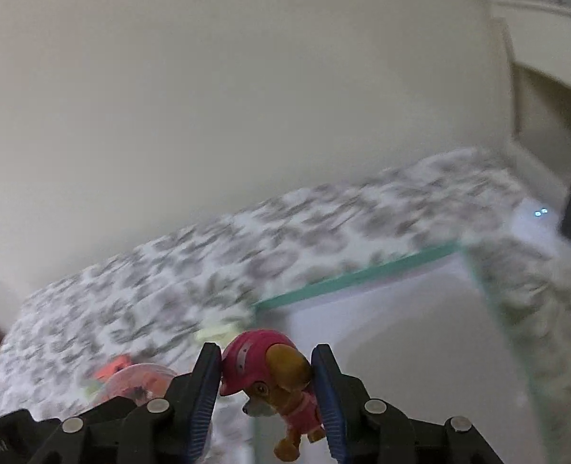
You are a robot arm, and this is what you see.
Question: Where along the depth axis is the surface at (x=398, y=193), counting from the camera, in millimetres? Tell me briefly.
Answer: Along the camera's viewing axis, the surface at (x=398, y=193) is 410 millimetres out.

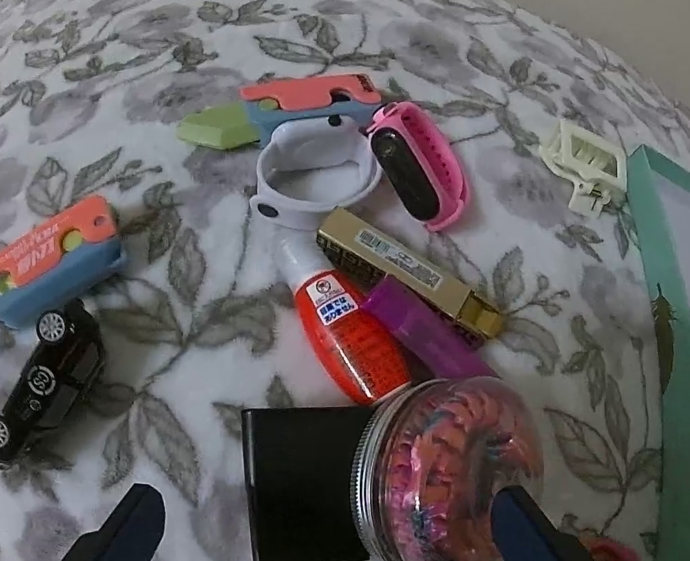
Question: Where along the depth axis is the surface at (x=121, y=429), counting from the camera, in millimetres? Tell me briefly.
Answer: Along the camera's viewing axis, the surface at (x=121, y=429) is 140 millimetres out.

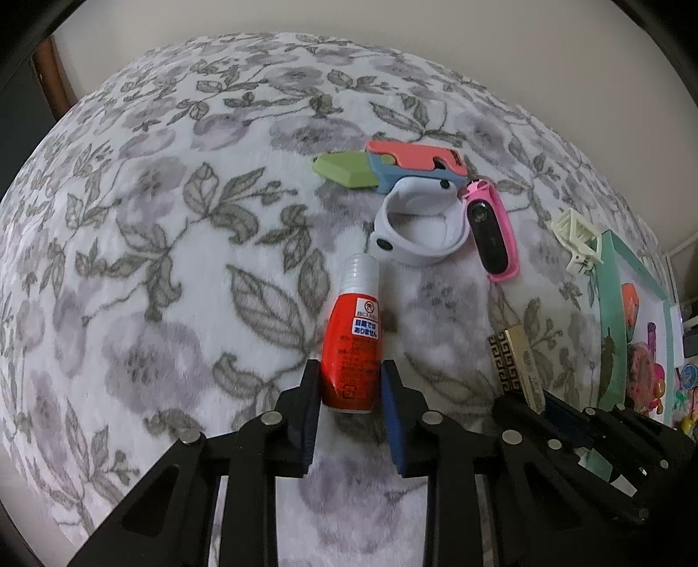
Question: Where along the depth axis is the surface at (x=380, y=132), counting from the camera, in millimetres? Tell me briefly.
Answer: Along the camera's viewing axis, the surface at (x=380, y=132) is 190 millimetres out.

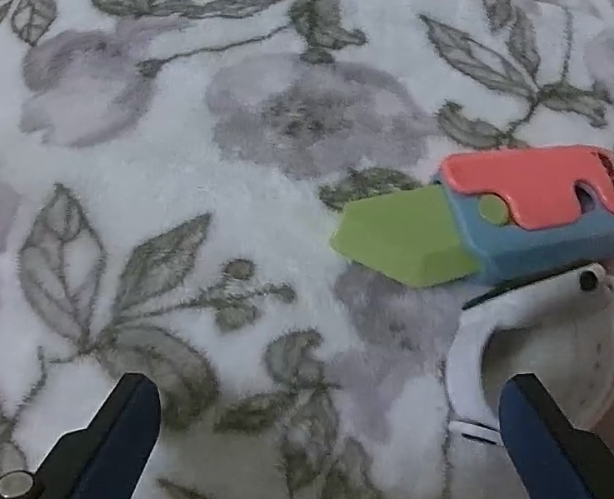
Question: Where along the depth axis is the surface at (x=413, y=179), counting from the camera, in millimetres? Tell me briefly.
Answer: Along the camera's viewing axis, the surface at (x=413, y=179) is 165 millimetres out.

